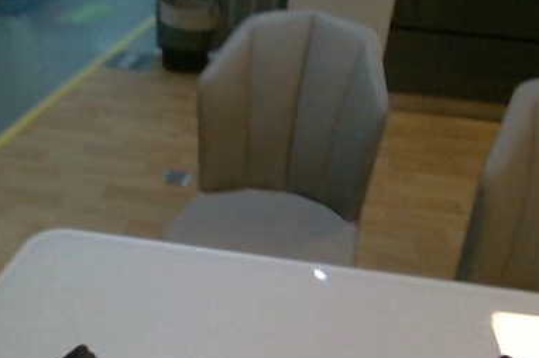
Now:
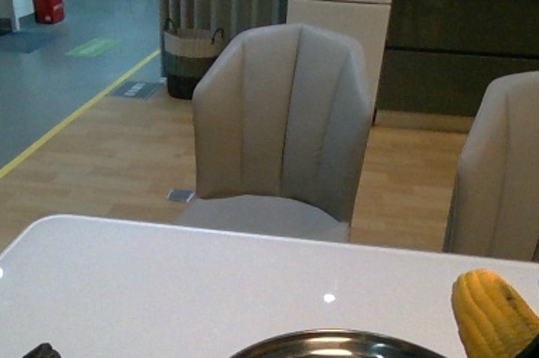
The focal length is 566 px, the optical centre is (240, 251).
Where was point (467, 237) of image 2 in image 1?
[486, 250]
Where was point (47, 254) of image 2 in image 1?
[48, 279]
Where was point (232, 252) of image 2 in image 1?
[248, 280]
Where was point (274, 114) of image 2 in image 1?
[282, 107]
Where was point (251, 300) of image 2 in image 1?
[272, 340]
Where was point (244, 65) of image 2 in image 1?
[253, 54]
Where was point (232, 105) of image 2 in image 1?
[238, 95]
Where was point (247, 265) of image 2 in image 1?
[265, 296]
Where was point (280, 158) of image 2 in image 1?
[286, 153]
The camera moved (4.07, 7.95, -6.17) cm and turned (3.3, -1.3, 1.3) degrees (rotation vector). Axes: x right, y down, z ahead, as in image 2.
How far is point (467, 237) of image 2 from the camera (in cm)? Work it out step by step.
In image 1: (486, 250)
Lens distortion: small
With the camera's turn undone = (486, 250) rotated by (-3.3, 1.3, -1.3) degrees = (502, 277)
Parallax in y = 277 - 237 = 40 px
Pixels from centre = 277 - 251 = 26 px
Depth = (focal length × move down - pixels from centre × move ahead) / parallax = (566 × 7.95 - 26 × (-6.17)) / 40 = (4499.7 - (-160.42)) / 40 = 4660.12 / 40 = 116.5 cm
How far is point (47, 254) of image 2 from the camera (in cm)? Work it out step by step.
In image 1: (48, 279)
Lens distortion: small
With the camera's turn undone = (48, 279) rotated by (-3.3, 1.3, -1.3) degrees = (62, 316)
Parallax in y = 316 - 254 = 62 px
Pixels from centre = 316 - 251 = 65 px
Depth = (focal length × move down - pixels from centre × move ahead) / parallax = (566 × 7.95 - 65 × (-6.17)) / 62 = (4499.7 - (-401.05)) / 62 = 4900.75 / 62 = 79.0 cm
